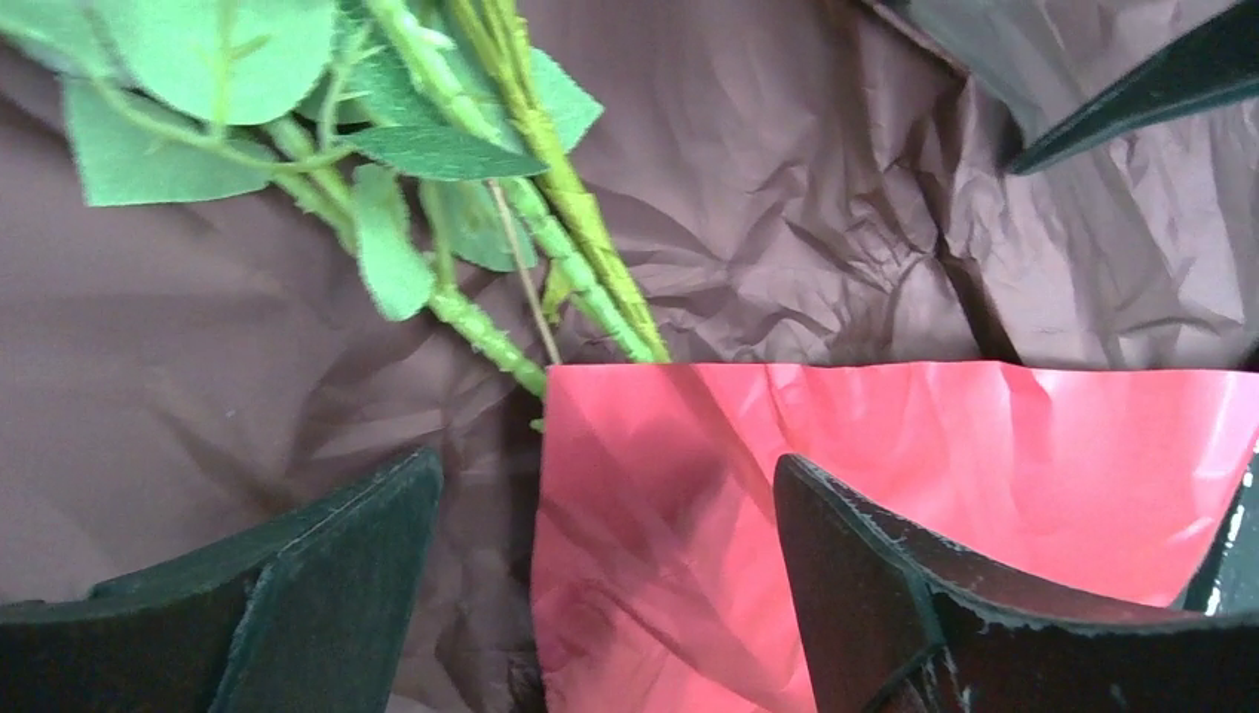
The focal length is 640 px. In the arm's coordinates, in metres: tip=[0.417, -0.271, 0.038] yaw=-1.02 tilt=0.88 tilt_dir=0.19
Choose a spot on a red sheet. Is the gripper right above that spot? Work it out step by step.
Red sheet: pixel (1068, 468)
Going straight down, the gripper lands at: (590, 457)
Gap right in the picture ≈ 0.191 m
Gap up in the picture ≈ -0.018 m
Picture right, in the arm's axes = (cos(yaw), sin(yaw)) = (cos(-1.02), sin(-1.02)) = (0.523, -0.852)
Picture up, in the arm's axes = (-sin(yaw), cos(yaw)) = (0.852, 0.523)
Move = gap right × picture right + gap up × picture up = 0.191 × (0.523, -0.852) + (-0.018) × (0.852, 0.523) = (0.085, -0.172) m
Goal = tip + move = (0.417, -0.271) + (0.085, -0.172) = (0.502, -0.443) m
Distance to move = √(0.085² + (-0.172)²) = 0.192 m
Lined up (within 0.02 m)? 0.192 ≥ 0.02, so no
